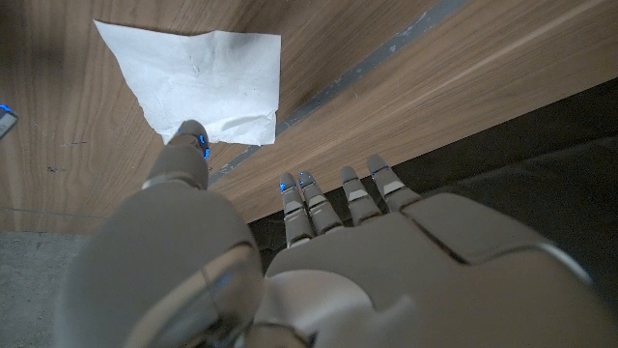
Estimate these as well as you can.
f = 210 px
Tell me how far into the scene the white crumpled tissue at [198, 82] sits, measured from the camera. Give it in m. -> ~0.222 metres
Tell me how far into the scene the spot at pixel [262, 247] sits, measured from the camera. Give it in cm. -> ~72.8 centimetres
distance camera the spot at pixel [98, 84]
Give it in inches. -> ~8.8 inches
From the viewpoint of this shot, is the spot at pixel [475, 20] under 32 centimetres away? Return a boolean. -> True
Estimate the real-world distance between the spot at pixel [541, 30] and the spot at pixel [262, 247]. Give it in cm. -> ~72.8 centimetres
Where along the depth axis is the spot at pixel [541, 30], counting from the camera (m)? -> ~0.215 metres
